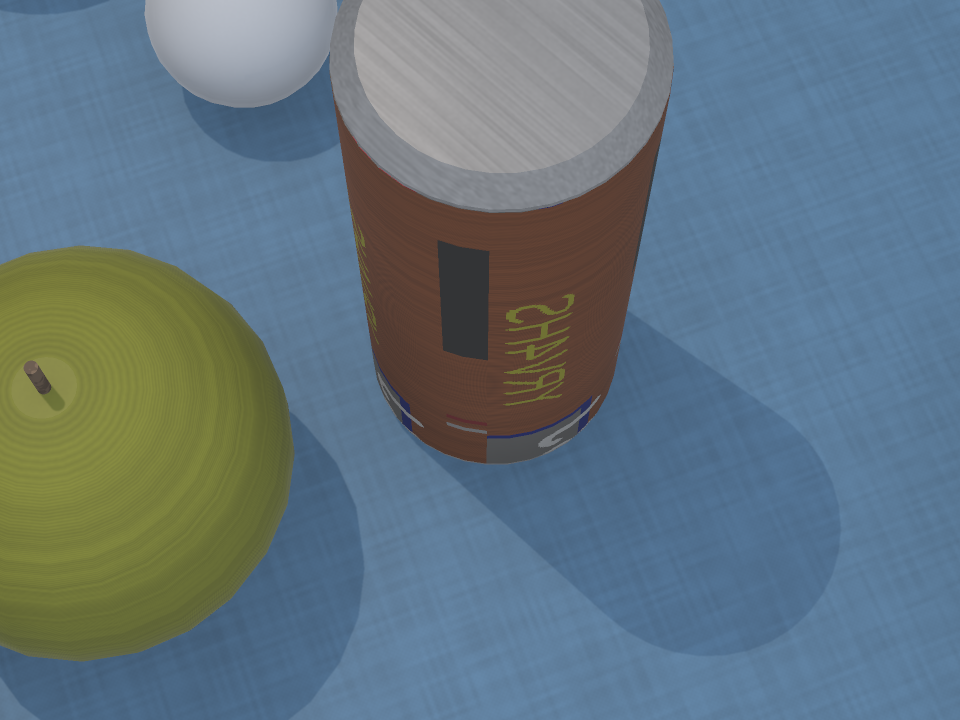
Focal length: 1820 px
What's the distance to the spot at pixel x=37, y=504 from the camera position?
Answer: 31.7 centimeters
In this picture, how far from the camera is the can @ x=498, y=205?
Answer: 27.0 centimeters
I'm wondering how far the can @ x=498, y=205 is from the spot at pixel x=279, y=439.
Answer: 9.3 centimeters
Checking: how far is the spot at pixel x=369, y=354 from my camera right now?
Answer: 40.1 centimeters
